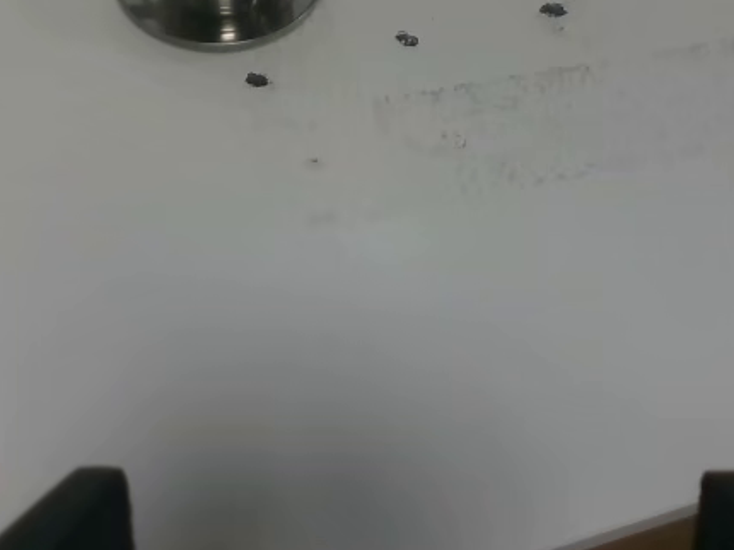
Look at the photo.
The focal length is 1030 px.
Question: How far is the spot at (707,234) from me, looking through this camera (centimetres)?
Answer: It's roughly 41.2 centimetres from the lens.

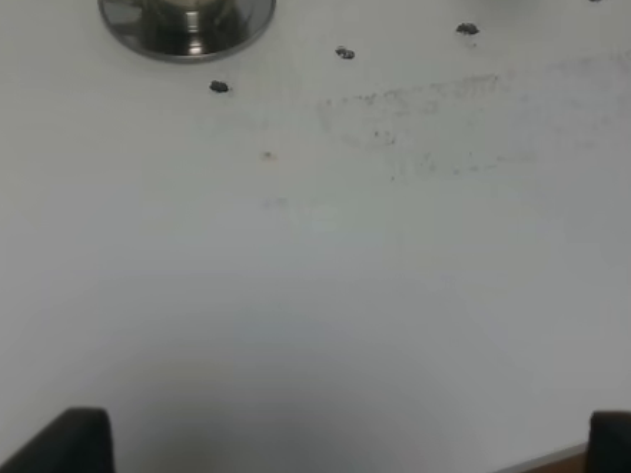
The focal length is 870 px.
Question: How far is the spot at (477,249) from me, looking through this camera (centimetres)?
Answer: It's roughly 40.0 centimetres from the lens.

